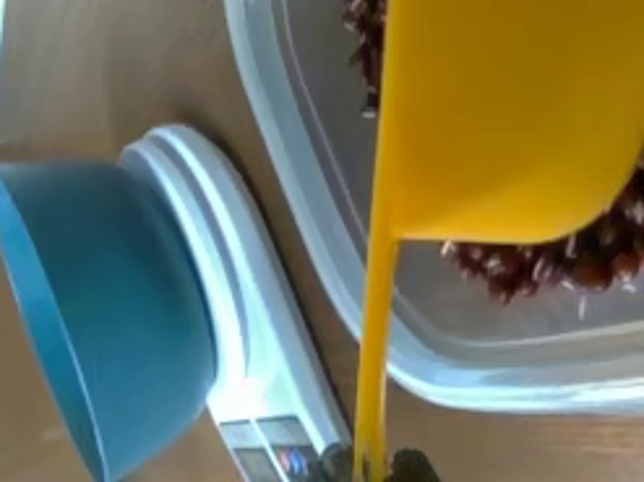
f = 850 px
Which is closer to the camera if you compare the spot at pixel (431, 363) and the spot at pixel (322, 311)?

The spot at pixel (431, 363)

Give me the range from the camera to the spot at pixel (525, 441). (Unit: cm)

28.0 cm

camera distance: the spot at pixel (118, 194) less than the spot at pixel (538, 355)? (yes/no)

No

